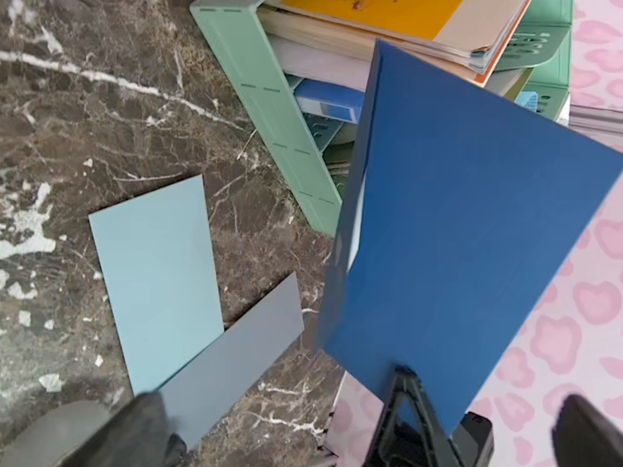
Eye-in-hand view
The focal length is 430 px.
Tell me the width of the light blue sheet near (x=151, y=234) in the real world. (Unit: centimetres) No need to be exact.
11 centimetres
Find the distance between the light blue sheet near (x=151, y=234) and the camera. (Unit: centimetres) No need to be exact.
42 centimetres
